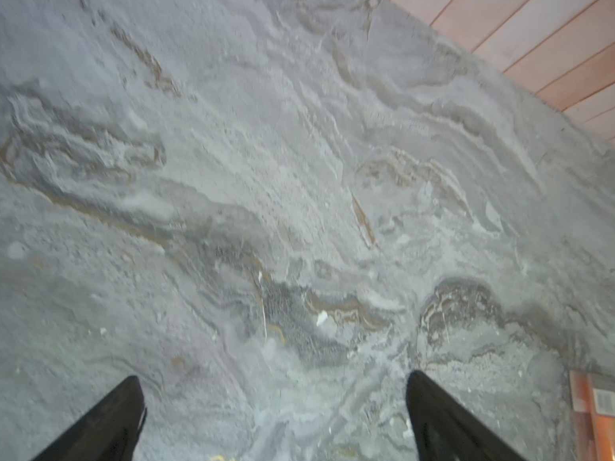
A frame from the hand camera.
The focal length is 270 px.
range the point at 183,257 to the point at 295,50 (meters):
0.223
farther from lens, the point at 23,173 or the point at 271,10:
point at 271,10
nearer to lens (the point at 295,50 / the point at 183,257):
point at 183,257
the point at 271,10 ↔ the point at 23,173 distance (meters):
0.257
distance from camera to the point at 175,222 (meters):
0.190
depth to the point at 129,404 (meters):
0.078
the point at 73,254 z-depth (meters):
0.157
